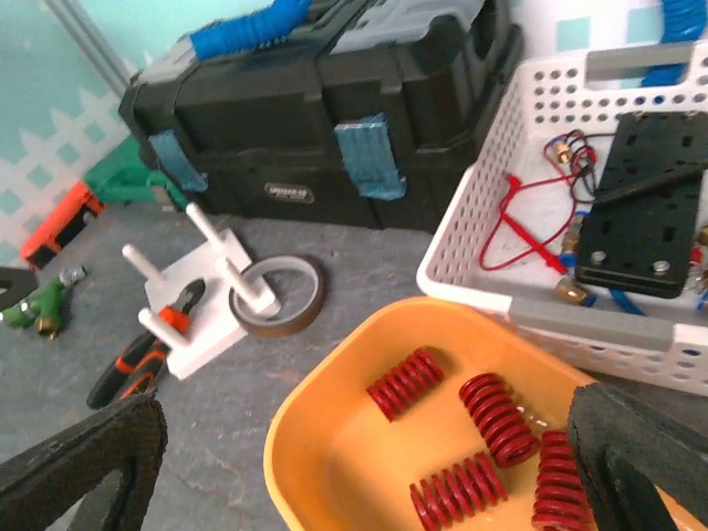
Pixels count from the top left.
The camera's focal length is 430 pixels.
Left or right: which way must the jaws travel to line up with the large red spring located at (510, 439)? Use a full sentence. From the hand's current position, the large red spring located at (510, 439) is to the right.
Which do the jaws come closer to, the white perforated basket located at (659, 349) or the tray located at (340, 465)? Use a full sentence. Between the tray located at (340, 465) and the white perforated basket, the end-of-arm tool is nearest to the white perforated basket.
What depth does the camera see the large red spring located at (510, 439) at? Use a full sentence. The distance from the camera to the large red spring located at (510, 439) is 25.4cm.
Looking through the wrist camera, do I go up or down to face the large red spring located at (510, 439) head-on? Use a full sentence. To point straight at the large red spring located at (510, 439), the robot's hand shifts in its camera picture down.
